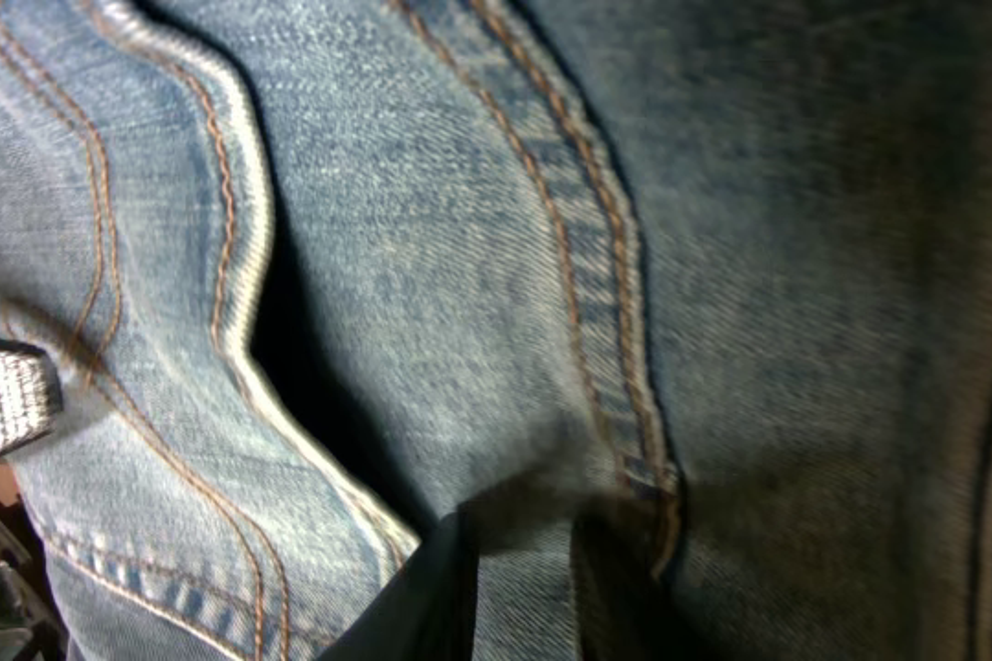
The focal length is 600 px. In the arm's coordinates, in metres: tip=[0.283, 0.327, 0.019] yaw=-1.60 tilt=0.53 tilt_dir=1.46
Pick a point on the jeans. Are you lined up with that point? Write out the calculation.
Jeans: at (529, 257)
Going straight down, the gripper lands at: (520, 546)
Offset right in the image ≈ 0.001 m
Offset up in the image ≈ 0.047 m
Image right, in the arm's axes = (cos(yaw), sin(yaw)) = (cos(-1.60), sin(-1.60)) = (-0.029, -1.000)
Image up, in the arm's axes = (-sin(yaw), cos(yaw)) = (1.000, -0.029)
Move = offset right · image right + offset up · image up = 0.001 · (-0.029, -1.000) + 0.047 · (1.000, -0.029) = (0.047, -0.002) m
Target = tip + move = (0.283, 0.327) + (0.047, -0.002) = (0.330, 0.325) m
Length of the move = √(0.047² + (-0.002)²) = 0.047 m
Lined up (within 0.02 m)? 0.047 ≥ 0.02, so no
